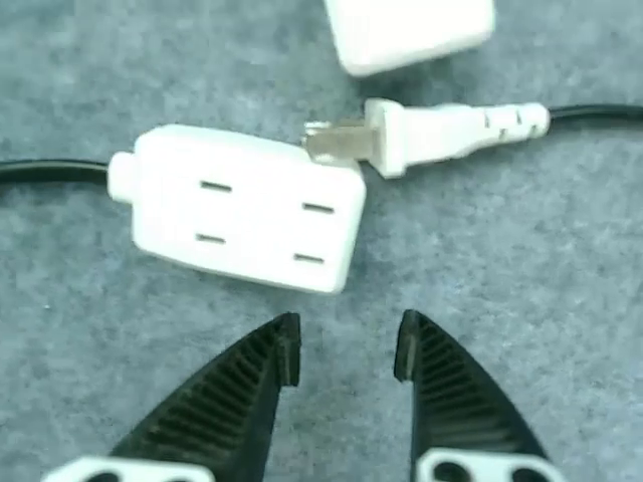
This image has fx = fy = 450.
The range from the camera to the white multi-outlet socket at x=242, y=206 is ninety-eight millimetres.
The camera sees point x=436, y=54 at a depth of eighty-six millimetres.
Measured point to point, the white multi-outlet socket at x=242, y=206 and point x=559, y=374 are one hundred seven millimetres apart.
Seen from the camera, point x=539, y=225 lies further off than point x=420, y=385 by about twenty-four millimetres.
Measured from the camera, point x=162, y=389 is one hundred forty millimetres away.
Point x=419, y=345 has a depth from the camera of one hundred seven millimetres.
